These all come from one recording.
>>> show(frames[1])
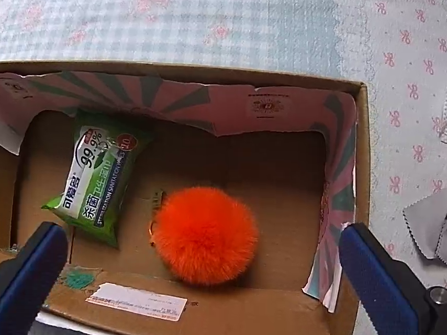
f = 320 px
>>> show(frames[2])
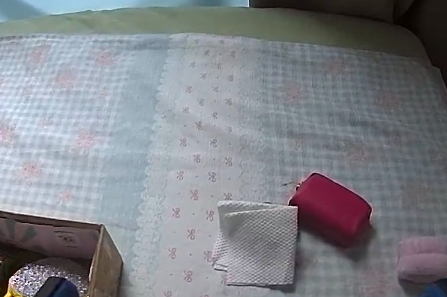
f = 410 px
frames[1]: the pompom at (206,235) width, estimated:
7.6 centimeters.
